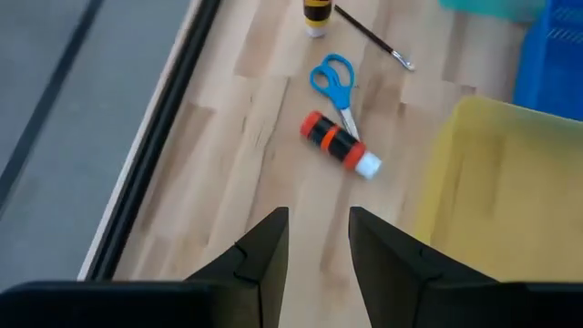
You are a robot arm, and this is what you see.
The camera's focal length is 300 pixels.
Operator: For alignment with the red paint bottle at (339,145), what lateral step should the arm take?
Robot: 4.0 centimeters right, more or less.
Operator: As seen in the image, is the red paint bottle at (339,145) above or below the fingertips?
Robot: The red paint bottle at (339,145) appears above the fingertips in the image.
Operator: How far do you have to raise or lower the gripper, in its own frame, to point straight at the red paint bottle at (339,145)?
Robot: You'd move 3.5 centimeters down.
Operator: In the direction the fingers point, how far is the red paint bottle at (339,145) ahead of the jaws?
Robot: Looks like 22.4 centimeters.
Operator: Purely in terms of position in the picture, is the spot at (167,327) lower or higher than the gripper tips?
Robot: The spot at (167,327) is lower in the picture.
